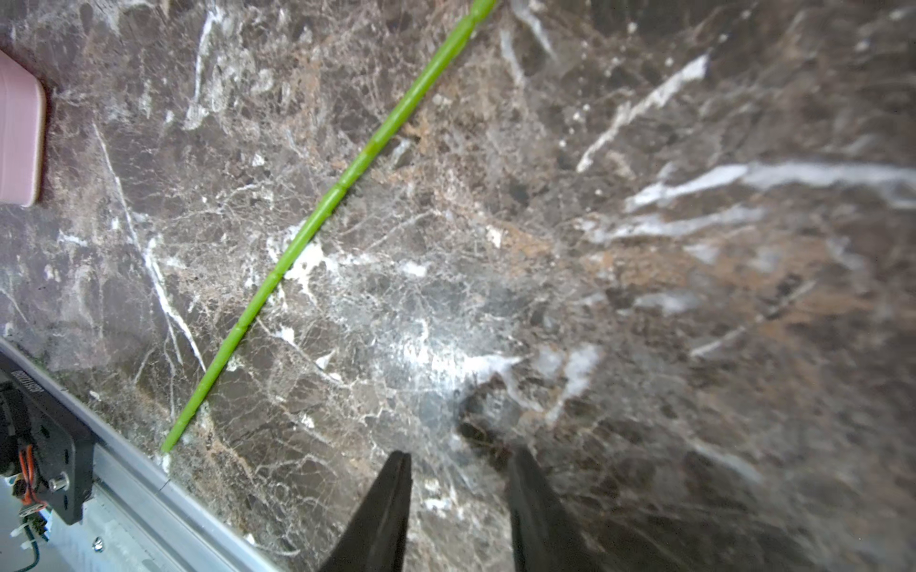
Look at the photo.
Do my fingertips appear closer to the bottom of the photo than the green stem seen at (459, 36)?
Yes.
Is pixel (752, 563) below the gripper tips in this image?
Yes.
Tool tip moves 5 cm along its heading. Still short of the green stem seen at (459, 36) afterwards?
Yes.
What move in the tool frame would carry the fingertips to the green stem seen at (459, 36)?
Right by 0.1 cm, up by 10.9 cm, forward by 6.1 cm.
